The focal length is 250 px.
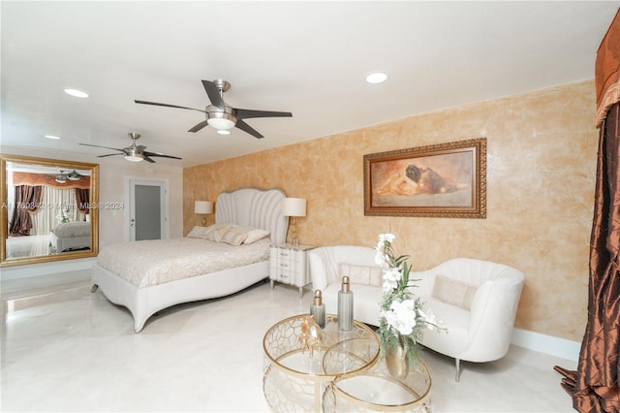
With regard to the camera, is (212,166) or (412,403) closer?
(412,403)

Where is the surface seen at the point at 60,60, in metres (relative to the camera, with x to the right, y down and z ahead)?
(-1.88, -1.10, 1.89)

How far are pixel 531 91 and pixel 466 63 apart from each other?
1010 mm

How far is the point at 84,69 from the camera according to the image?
2010mm

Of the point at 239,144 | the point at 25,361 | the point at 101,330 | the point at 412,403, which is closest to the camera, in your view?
the point at 412,403

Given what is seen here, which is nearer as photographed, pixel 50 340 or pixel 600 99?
pixel 600 99

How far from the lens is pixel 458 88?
2352mm

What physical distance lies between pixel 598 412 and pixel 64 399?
3244mm

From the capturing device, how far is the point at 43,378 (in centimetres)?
195

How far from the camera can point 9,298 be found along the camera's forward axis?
3619 millimetres

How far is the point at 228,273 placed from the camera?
11.8 ft

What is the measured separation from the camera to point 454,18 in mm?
1469

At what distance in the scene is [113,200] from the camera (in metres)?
5.70

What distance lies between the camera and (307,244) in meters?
4.18

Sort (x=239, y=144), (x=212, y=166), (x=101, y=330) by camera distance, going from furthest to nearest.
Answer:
(x=212, y=166)
(x=239, y=144)
(x=101, y=330)

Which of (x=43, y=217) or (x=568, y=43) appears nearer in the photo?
(x=568, y=43)

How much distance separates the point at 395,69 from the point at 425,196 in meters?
1.53

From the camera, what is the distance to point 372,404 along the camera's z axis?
1.21 meters

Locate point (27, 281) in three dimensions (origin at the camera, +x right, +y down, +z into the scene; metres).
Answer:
(-4.95, 1.32, 4.41)

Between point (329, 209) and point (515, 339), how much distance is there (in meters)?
2.57

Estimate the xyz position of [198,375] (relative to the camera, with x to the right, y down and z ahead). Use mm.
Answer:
(-895, 1352, 2012)

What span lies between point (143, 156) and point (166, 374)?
10.5ft

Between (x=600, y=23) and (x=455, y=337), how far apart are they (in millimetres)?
2248
